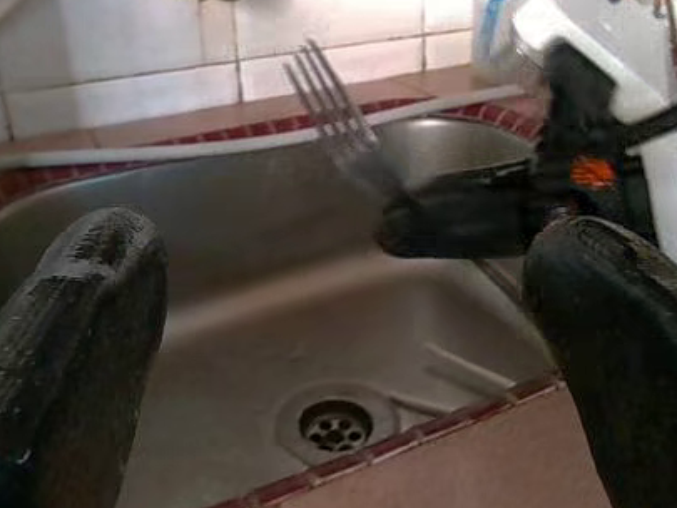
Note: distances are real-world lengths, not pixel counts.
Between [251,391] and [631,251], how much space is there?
43.4 cm

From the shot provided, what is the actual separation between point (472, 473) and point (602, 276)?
0.466 ft

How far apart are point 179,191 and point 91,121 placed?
0.106 meters

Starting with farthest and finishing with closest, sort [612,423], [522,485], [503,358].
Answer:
1. [503,358]
2. [522,485]
3. [612,423]

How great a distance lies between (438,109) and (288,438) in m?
0.285

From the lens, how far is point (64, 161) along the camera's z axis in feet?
1.482

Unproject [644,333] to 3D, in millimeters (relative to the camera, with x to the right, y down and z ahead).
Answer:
(34, 9, 76)

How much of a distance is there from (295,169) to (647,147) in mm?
348

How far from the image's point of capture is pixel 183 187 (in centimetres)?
49.0

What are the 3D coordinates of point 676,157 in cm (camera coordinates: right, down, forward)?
(10.3, -3.0, 20.7)

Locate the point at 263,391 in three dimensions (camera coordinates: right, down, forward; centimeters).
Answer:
(-5.5, 9.9, 49.6)

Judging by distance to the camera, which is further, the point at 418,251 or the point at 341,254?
the point at 341,254

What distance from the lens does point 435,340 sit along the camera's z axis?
54.1cm

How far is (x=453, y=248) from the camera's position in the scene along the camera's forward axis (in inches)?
10.15

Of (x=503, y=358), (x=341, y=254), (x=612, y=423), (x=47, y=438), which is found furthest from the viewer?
(x=341, y=254)

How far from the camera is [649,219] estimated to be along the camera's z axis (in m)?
0.218

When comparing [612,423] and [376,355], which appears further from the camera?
[376,355]

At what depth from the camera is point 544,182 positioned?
0.225 m

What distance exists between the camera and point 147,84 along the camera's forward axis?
0.533m

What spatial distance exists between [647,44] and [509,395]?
0.125 metres

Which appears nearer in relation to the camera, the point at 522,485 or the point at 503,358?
the point at 522,485

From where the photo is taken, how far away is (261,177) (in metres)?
0.518

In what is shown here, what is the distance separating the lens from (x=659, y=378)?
7.4cm
